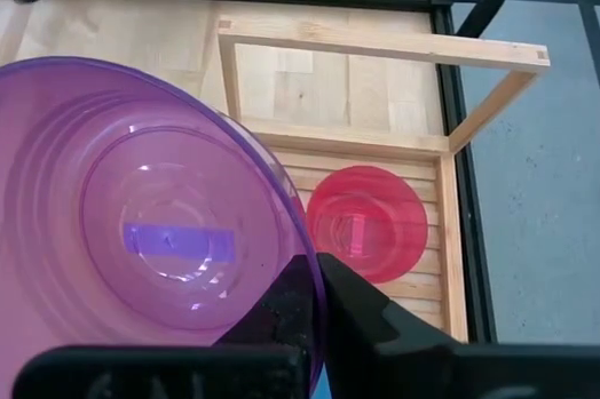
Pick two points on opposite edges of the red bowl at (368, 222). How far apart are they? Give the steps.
True size ≈ 12.9 cm
Edge pixels: (315, 187), (423, 252)
Size in the image = √((423 − 315)² + (252 − 187)²) = 126 px
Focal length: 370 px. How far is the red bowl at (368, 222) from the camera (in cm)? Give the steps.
Depth = focal length × true size ÷ size in the image = 370 × 12.9 ÷ 126 = 37.9 cm
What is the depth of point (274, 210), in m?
0.13
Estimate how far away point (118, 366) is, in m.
0.03
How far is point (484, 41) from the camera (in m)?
0.28
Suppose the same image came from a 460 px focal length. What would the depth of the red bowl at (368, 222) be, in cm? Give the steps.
Depth = focal length × true size ÷ size in the image = 460 × 12.9 ÷ 126 = 47.1 cm
